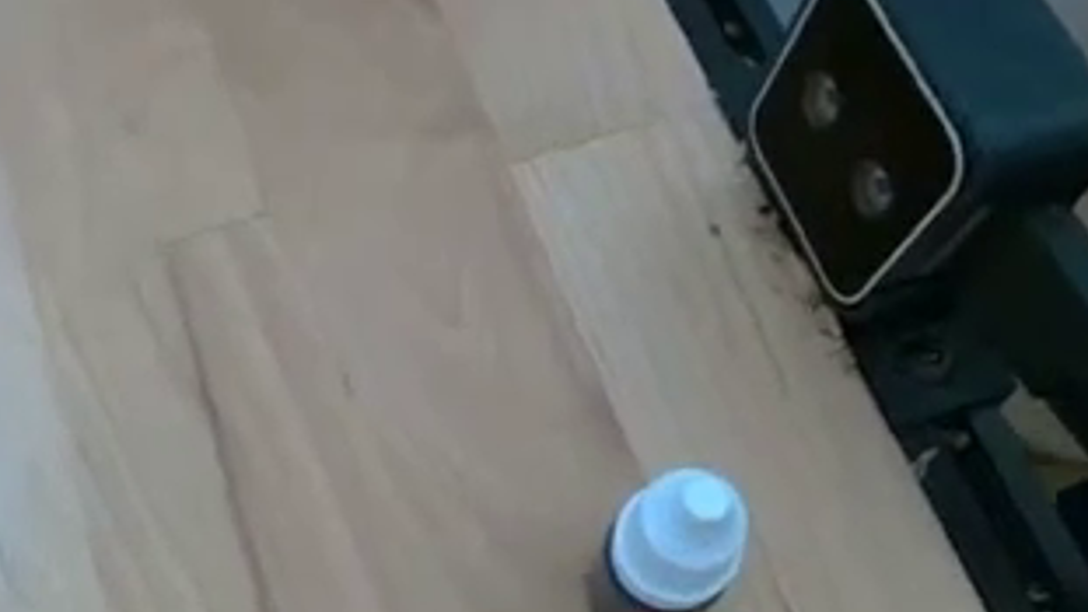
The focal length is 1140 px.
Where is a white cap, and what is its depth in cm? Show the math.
Position in the image: (683, 519)
Edge pixels: (637, 497), (726, 586)
Span in the image = √((726 - 637)² + (586 - 497)²) = 126 px
Real span ≈ 1.7 cm
Distance = focal length · real span / span in the image = 1140 · 1.7 / 126 = 15.4 cm
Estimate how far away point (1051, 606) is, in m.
0.186
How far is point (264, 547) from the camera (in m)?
0.189
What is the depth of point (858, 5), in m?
0.166
